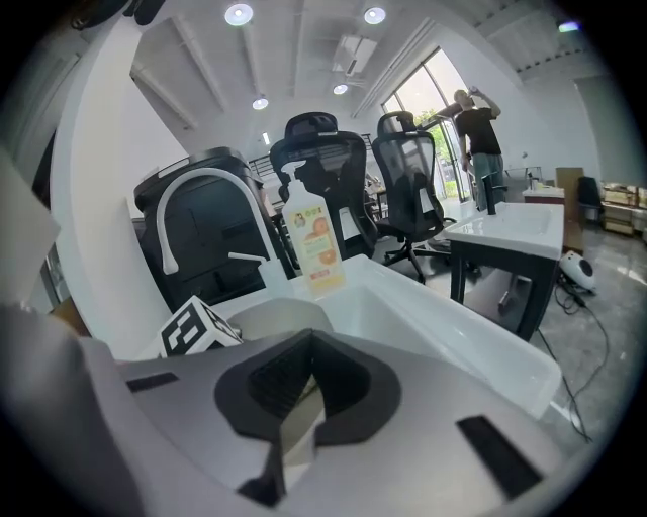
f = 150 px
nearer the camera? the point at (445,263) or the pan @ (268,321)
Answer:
the pan @ (268,321)
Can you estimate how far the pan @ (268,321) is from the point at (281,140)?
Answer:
approx. 68.4 cm
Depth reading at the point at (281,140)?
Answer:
approx. 54.8 cm
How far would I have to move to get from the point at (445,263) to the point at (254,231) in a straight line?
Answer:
approx. 141.6 cm
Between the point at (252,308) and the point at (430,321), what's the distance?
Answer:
approx. 34.7 cm
